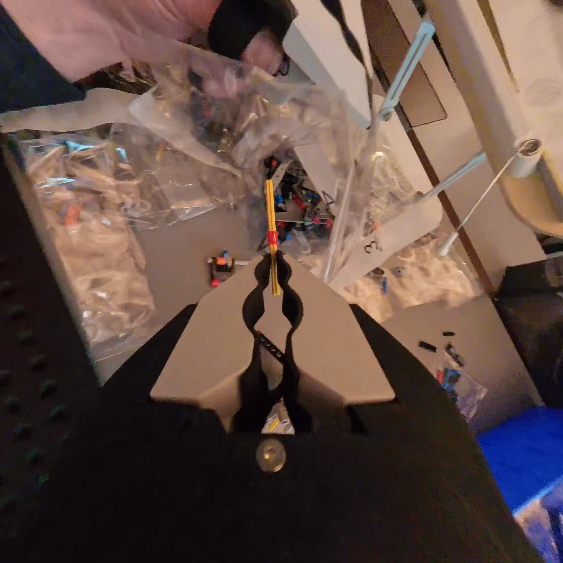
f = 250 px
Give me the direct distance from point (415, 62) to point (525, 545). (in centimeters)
40.7 cm.
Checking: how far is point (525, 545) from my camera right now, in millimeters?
44 mm.
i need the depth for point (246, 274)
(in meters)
0.112 m.
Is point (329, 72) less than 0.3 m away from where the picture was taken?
Yes.
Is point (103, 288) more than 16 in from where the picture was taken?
No.
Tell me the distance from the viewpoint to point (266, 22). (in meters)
0.125 m.
